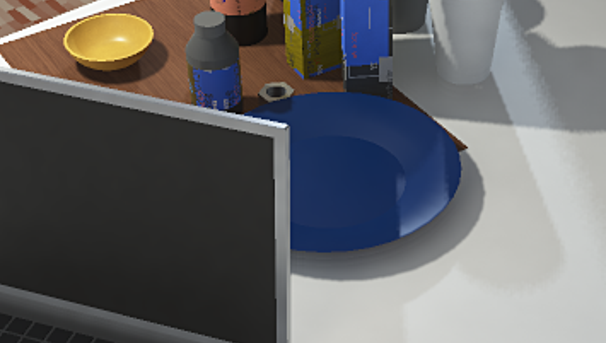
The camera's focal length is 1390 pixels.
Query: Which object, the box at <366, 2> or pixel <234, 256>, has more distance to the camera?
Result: box at <366, 2>
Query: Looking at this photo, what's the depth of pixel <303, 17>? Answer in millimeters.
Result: 1408
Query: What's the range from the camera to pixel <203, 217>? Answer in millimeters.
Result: 1072
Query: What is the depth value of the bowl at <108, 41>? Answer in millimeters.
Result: 1517
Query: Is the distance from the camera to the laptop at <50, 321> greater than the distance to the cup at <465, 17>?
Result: nope
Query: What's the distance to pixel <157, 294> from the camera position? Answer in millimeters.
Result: 1132
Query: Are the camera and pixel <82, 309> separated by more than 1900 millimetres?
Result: nope
